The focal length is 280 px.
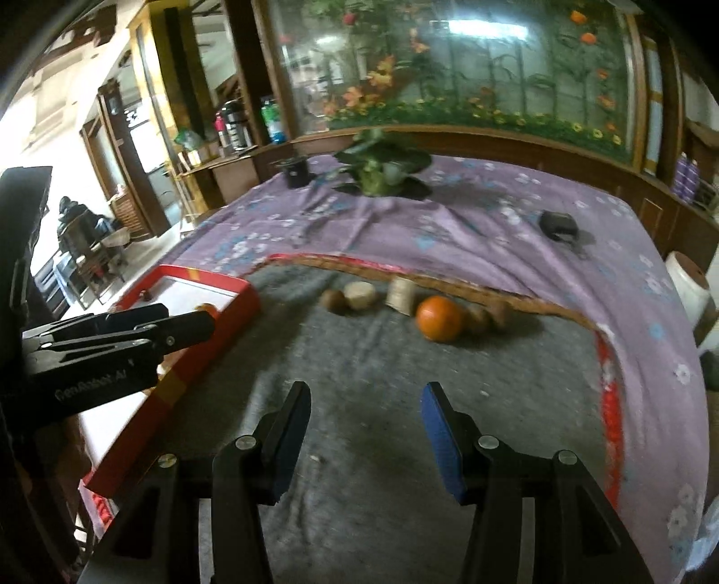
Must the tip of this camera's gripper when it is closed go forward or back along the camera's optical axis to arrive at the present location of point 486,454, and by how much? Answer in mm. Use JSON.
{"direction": "back", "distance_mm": 61}

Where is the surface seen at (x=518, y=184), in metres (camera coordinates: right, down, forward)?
(0.296, -0.255, 0.419)

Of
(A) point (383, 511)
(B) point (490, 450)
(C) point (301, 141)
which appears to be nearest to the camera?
(B) point (490, 450)

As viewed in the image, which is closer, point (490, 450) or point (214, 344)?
point (490, 450)

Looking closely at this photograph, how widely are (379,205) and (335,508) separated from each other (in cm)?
37.6

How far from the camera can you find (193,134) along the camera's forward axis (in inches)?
54.71

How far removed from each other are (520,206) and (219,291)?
1.461ft

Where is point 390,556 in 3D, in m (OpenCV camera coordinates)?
(0.016, 0.133, 0.113)

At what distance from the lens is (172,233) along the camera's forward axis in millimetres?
2787

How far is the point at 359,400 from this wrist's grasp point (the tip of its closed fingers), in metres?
0.06

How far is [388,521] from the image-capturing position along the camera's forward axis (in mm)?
129

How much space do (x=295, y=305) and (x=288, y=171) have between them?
1.325ft

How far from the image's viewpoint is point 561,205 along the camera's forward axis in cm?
35.2

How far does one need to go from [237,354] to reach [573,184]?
2.131 ft

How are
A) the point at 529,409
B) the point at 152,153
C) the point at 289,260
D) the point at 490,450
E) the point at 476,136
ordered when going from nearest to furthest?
the point at 490,450 < the point at 529,409 < the point at 289,260 < the point at 476,136 < the point at 152,153

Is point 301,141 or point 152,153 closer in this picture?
point 301,141

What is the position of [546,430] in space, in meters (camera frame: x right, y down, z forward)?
(0.123, 0.074, 0.145)

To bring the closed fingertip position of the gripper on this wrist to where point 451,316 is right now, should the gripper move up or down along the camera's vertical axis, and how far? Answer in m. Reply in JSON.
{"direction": "up", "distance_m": 0.039}

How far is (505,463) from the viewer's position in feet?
0.21

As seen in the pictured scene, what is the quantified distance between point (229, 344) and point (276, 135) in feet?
5.03

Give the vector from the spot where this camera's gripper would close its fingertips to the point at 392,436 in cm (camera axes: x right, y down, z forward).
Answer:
(1.8, 3.9, 3.7)

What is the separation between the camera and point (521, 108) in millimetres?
795

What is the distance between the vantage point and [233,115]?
1331mm

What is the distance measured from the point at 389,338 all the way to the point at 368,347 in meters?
0.02

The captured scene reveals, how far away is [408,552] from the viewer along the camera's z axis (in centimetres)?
11.3

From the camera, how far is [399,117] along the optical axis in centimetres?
104.9

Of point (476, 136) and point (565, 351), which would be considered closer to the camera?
point (565, 351)
